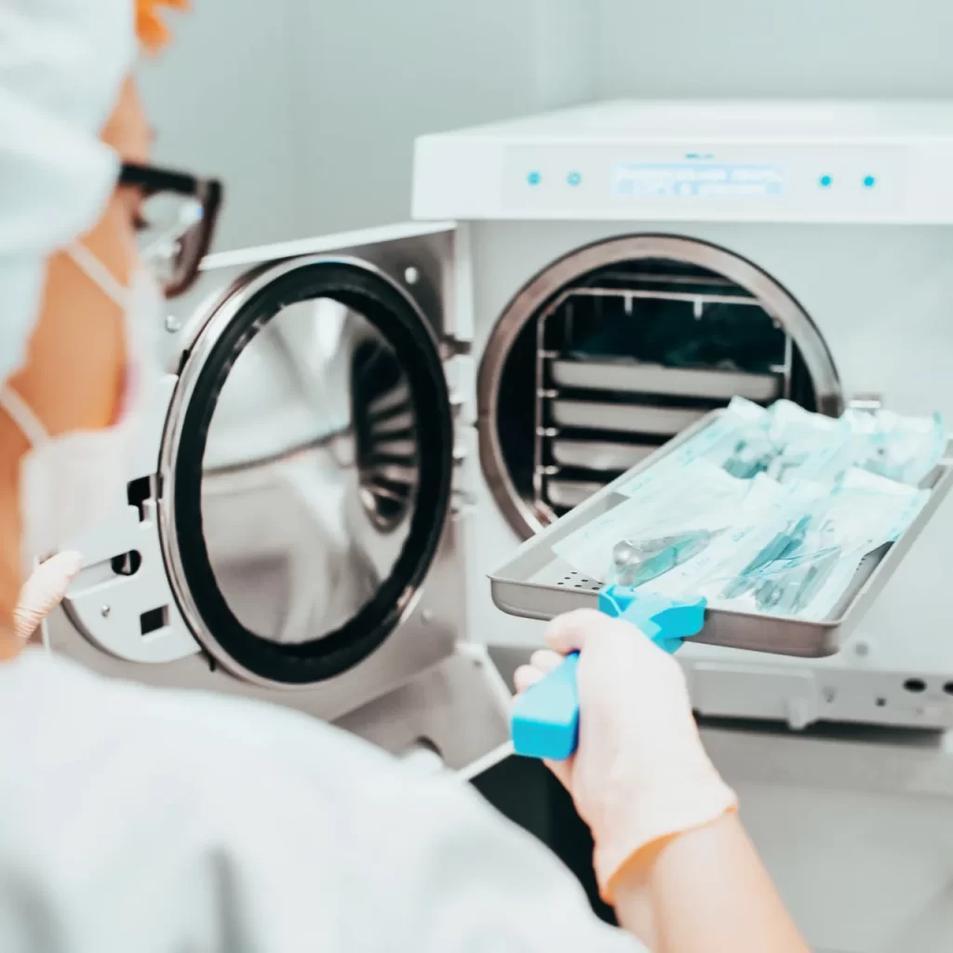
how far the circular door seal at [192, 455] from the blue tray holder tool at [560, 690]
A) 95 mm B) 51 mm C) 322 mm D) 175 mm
C
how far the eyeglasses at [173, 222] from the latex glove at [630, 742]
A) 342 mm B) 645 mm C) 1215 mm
A
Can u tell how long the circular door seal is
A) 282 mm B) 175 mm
A
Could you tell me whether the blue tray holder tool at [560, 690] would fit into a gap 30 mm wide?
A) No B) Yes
A
